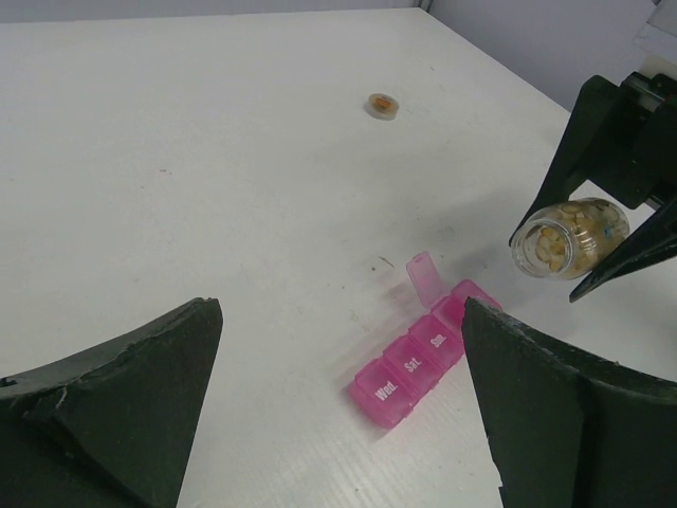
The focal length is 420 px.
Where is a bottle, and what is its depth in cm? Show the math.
Pixel: (568, 238)
Endpoints: (542, 208), (595, 266)
Apparent size = √((595 - 542)² + (266 - 208)²) = 79 px
Actual size ≈ 4.8 cm
Distance = focal length · actual size / apparent size = 420 · 4.8 / 79 = 25.5 cm
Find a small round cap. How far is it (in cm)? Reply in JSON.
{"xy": [382, 105], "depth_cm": 50.6}
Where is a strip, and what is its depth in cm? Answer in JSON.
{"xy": [414, 365], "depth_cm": 28.0}
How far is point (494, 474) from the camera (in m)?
0.268
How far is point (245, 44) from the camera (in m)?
0.554
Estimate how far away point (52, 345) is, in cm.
25.7
